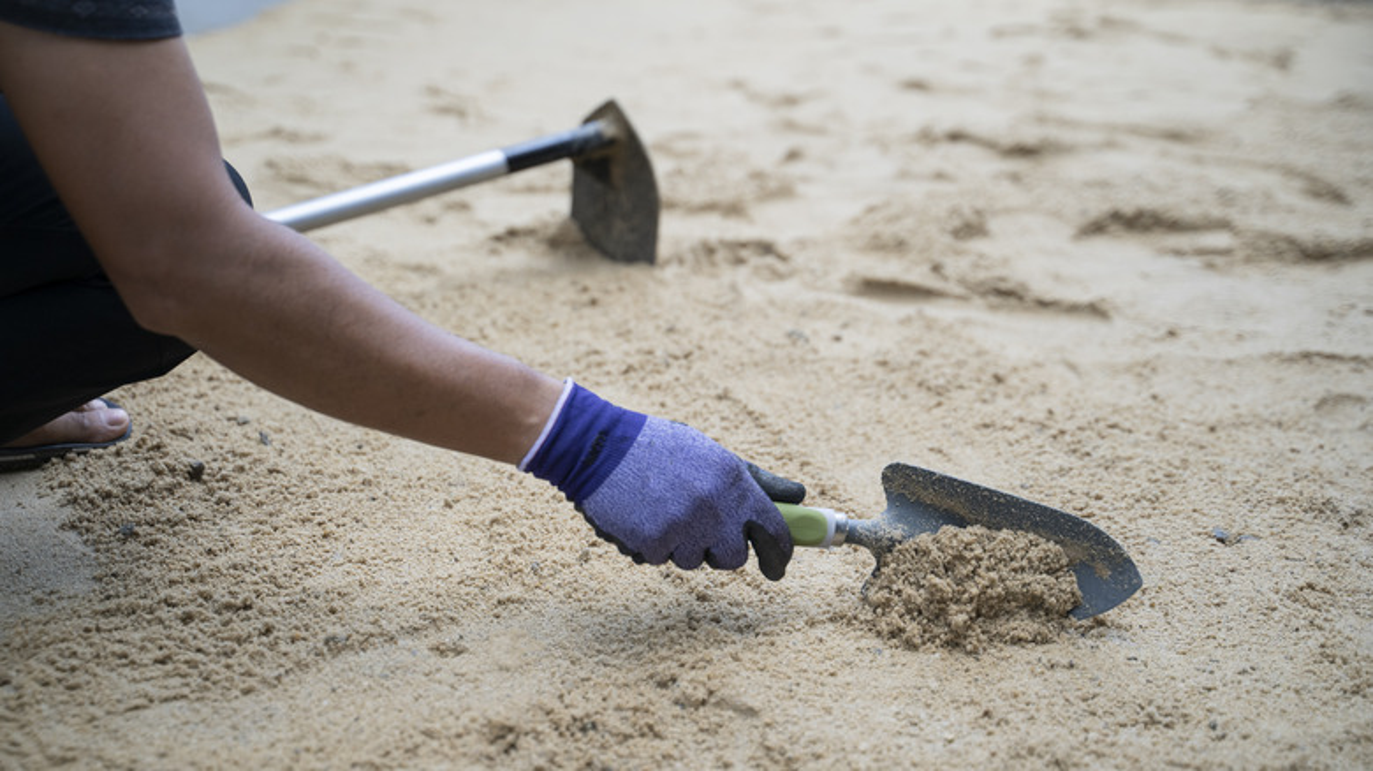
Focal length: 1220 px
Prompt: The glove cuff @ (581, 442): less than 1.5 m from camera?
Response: yes

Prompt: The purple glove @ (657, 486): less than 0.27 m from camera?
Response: no

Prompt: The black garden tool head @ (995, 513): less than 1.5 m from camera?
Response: yes

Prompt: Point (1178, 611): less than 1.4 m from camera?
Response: yes

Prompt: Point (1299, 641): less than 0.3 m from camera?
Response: no

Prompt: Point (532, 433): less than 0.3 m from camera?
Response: no

